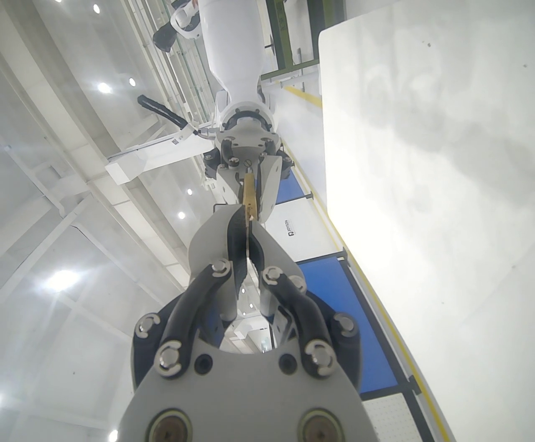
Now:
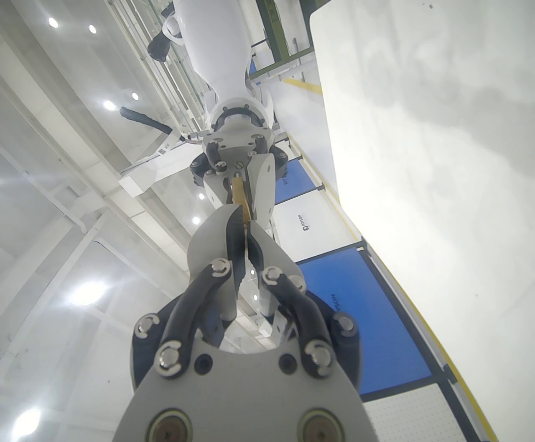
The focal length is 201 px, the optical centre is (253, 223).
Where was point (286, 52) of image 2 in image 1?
[291, 61]
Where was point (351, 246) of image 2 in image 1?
[333, 255]
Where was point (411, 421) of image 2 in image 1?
[374, 428]
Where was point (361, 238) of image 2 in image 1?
[342, 249]
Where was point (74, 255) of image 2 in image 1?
[50, 238]
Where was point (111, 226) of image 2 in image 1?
[92, 212]
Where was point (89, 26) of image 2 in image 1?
[94, 5]
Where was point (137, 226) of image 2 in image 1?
[120, 215]
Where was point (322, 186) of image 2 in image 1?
[311, 195]
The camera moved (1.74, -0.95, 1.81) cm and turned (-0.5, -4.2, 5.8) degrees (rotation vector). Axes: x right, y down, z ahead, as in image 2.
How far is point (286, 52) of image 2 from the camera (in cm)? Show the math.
Match in image 1: (291, 61)
Lens distortion: too large to triangulate
Depth ≈ 136.6 cm
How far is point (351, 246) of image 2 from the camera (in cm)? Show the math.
Match in image 1: (333, 255)
Lens distortion: small
Corrected for the turn = (333, 255) rotated by (0.5, 4.2, -5.8) degrees = (353, 245)
Parallax in x = 353 − 351 = 2 px, too small to triangulate
Depth ≈ 256.8 cm
